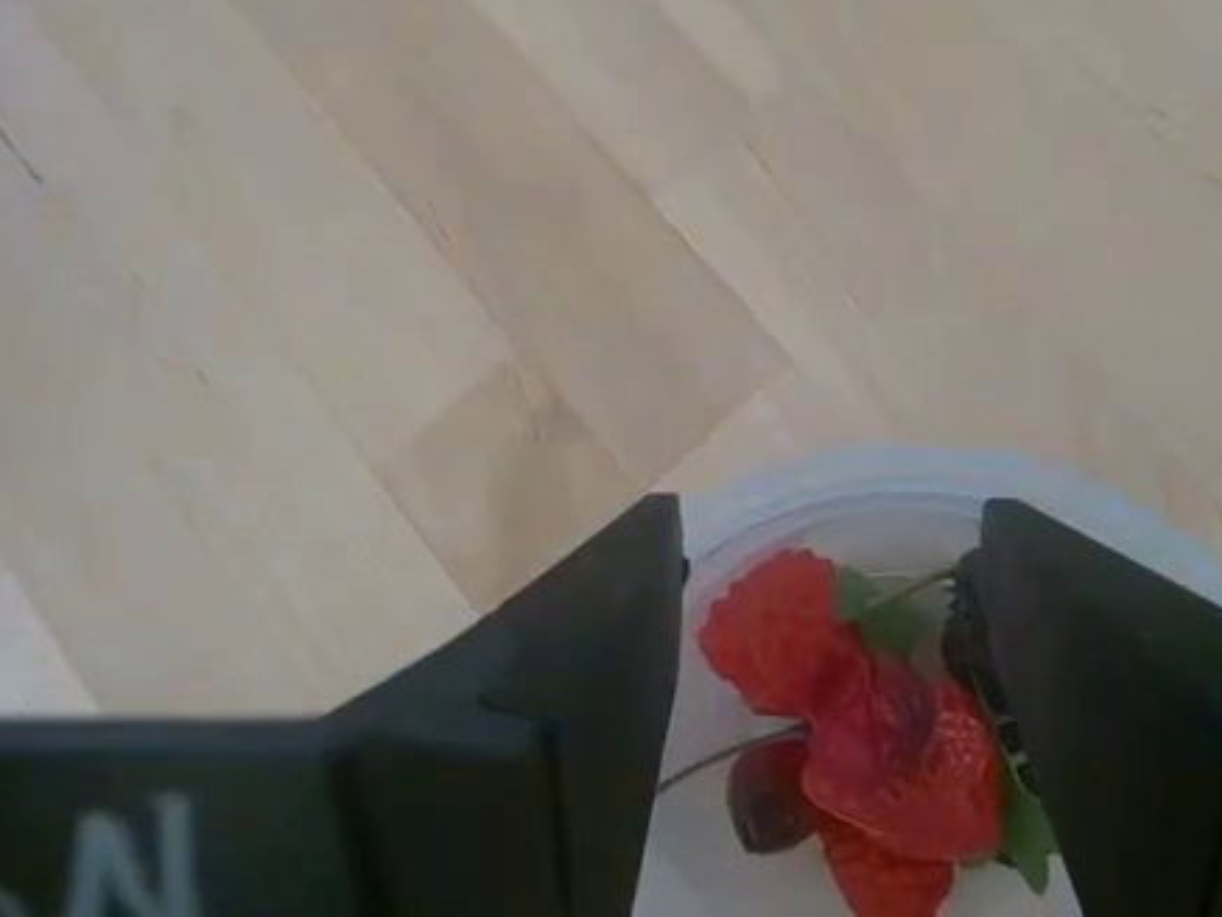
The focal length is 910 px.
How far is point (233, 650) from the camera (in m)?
0.22
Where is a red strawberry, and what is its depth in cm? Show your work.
Location: (778, 638)
Endpoints: (735, 683), (832, 586)
Apparent span = sqrt((832 - 735)^2 + (683 - 586)^2) = 137 px
Physical span: about 2.5 cm
Distance = focal length * physical span / apparent span = 910 * 2.5 / 137 = 16.6 cm
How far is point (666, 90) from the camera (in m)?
0.22
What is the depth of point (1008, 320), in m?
0.20
